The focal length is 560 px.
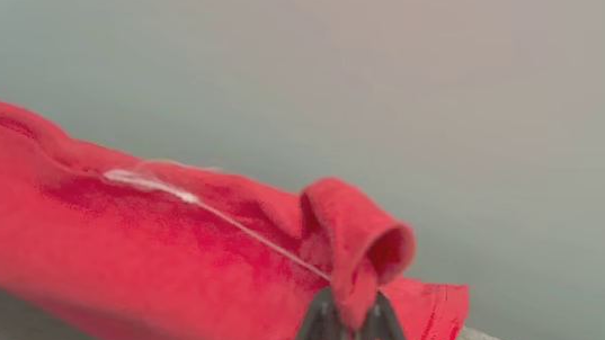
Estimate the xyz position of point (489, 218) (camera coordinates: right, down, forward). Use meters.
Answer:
(0.148, 0.039, 0.431)

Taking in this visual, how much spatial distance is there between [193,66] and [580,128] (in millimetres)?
324

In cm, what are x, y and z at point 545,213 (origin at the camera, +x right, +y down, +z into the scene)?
(18.2, 3.2, 40.5)

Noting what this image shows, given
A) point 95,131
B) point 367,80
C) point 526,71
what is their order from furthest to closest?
point 95,131
point 367,80
point 526,71

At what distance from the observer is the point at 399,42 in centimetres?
39.9

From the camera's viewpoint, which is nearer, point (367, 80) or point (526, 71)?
point (526, 71)

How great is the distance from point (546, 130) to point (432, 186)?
102 mm

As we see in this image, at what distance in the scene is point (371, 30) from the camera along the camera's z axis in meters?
0.405

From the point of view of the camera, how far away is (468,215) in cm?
44.0

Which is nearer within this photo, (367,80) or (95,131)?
(367,80)

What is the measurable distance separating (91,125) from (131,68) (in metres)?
0.129

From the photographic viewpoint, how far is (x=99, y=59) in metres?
0.578

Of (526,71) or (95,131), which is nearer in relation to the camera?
(526,71)

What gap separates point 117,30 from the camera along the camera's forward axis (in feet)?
1.773

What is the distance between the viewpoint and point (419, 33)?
1.273 feet

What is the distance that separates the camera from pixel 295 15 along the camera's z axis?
0.433m

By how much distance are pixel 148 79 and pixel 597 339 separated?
469 mm

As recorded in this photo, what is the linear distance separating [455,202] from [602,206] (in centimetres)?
10.7

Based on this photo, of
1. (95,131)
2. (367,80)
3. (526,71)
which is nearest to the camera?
(526,71)

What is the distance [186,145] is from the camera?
58.1cm

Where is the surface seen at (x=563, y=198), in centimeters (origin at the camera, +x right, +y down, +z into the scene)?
(18.9, 2.0, 39.3)

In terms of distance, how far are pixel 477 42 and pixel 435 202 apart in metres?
0.135

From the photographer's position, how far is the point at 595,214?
387mm
